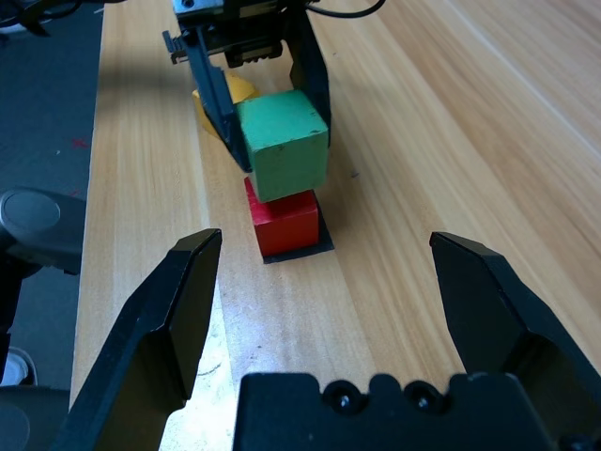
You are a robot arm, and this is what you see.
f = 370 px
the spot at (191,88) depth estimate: 0.36 m
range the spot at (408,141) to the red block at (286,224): 0.14 m
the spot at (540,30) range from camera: 0.38 m
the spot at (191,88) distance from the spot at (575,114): 0.34 m
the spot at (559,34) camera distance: 0.37 m
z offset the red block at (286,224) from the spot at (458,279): 0.12 m
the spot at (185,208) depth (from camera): 0.28 m
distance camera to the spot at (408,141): 0.31 m
